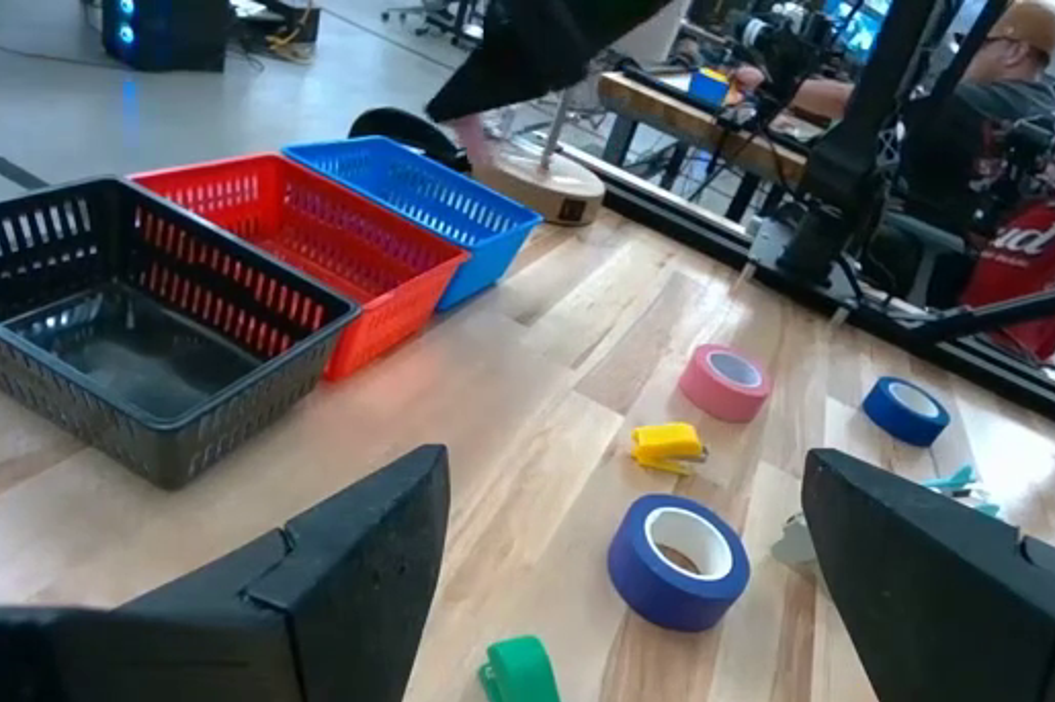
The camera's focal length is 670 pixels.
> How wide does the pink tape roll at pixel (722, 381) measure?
5.6 centimetres
